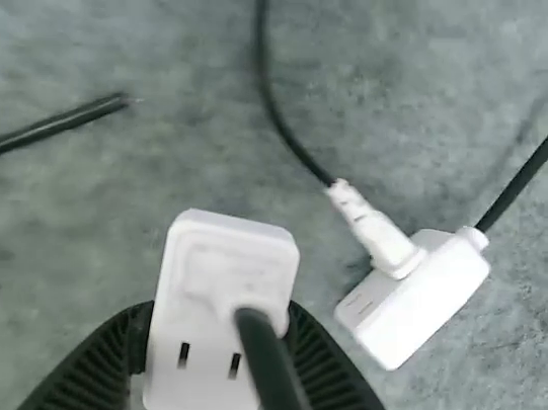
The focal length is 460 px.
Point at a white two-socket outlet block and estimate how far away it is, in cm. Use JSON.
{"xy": [227, 263], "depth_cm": 10.8}
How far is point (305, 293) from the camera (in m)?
0.18
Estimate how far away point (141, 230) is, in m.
0.17
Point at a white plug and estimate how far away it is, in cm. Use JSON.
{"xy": [391, 314], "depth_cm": 15.4}
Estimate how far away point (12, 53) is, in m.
0.15
